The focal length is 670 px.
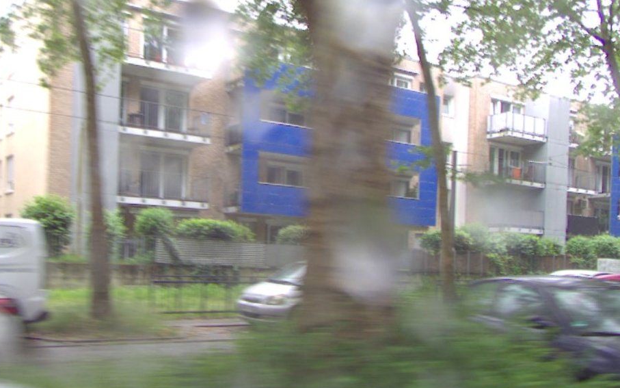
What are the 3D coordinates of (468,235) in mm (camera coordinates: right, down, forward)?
(7960, 2106, 36626)

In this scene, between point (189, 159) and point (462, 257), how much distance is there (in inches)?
570

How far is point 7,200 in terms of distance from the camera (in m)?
30.8

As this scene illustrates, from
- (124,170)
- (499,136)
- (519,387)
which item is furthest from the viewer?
(499,136)

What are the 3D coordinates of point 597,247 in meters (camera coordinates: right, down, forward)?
(16.96, 3.26, 44.08)

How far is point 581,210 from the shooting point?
169ft

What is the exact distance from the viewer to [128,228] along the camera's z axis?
28.6 meters

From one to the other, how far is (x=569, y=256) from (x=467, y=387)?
38.8 m

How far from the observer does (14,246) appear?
33.0 feet

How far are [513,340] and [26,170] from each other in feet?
90.4

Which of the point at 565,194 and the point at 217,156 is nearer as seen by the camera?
the point at 217,156

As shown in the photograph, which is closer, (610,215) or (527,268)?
(527,268)

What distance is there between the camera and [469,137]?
44.0m

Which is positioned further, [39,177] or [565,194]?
[565,194]

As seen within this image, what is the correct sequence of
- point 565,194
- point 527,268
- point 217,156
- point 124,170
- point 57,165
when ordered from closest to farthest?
point 57,165, point 124,170, point 217,156, point 527,268, point 565,194

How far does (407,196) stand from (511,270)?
258 inches

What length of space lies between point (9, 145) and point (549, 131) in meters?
33.0

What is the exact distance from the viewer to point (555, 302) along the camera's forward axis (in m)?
4.48

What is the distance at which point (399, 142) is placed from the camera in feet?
132

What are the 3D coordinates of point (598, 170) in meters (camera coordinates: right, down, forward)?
(21.55, -1.47, 56.52)

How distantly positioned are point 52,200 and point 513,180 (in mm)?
28526

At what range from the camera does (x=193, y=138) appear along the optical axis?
102ft

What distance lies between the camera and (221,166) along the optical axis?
32.0m
